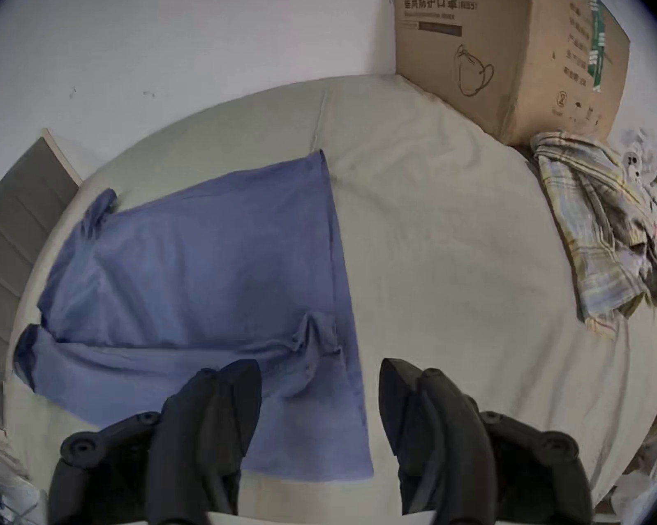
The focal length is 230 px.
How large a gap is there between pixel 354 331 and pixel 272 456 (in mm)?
120

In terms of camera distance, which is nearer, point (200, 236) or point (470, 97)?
point (200, 236)

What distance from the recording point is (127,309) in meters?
0.209

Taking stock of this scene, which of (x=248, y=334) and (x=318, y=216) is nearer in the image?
(x=248, y=334)

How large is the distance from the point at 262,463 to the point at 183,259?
0.230 m

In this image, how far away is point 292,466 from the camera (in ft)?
0.418

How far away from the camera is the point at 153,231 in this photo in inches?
10.98

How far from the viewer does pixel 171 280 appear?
0.229 m

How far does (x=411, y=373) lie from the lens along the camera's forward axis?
0.305ft

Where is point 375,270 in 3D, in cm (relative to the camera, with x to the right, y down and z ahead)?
(4.4, 0.7, 21.5)

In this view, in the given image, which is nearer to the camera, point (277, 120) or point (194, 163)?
point (194, 163)

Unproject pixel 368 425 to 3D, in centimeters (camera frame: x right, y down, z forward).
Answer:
(3.0, 11.9, 14.2)

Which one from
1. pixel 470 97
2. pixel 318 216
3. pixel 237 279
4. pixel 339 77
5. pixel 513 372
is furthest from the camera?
pixel 339 77

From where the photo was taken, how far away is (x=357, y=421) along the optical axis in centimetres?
14.5

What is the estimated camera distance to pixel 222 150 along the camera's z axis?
40.1 centimetres

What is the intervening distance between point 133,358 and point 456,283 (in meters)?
0.337

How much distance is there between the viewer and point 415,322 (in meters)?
0.184

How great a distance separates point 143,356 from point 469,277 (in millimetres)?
343

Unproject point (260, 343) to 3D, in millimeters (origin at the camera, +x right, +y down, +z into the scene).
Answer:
(-57, 68, 183)

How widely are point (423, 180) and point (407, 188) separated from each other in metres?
0.031

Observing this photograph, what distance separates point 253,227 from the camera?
25.9 centimetres

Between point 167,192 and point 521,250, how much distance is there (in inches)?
21.38

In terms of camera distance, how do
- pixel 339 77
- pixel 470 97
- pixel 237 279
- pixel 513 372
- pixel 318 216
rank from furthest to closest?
pixel 339 77
pixel 470 97
pixel 318 216
pixel 237 279
pixel 513 372
